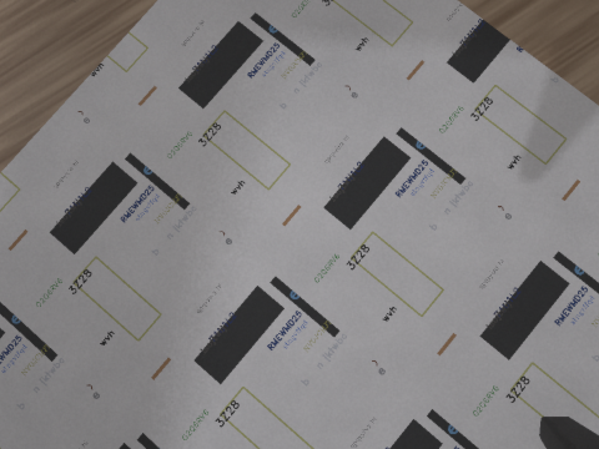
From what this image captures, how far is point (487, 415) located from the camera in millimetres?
167

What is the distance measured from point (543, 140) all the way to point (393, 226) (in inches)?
1.90

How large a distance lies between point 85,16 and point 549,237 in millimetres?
147

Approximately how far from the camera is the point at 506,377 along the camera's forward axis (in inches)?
6.62

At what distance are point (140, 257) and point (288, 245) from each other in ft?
0.135

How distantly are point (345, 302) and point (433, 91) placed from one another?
2.54 inches

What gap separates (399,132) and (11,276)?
0.378ft

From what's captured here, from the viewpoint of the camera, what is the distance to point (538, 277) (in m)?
0.171

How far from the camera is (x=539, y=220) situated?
6.83 inches

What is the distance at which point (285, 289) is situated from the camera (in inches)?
6.88

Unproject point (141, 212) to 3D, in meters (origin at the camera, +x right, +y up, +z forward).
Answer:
(-0.044, 0.003, 0.180)

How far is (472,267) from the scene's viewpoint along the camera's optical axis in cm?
17.3

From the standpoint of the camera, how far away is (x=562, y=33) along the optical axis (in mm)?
181

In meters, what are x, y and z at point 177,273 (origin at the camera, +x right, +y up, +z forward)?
(-0.033, -0.014, 0.177)

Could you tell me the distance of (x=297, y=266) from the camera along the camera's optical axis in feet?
0.576

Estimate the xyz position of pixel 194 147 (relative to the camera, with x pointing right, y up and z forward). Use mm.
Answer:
(-30, 22, 182)

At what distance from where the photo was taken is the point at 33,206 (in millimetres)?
182
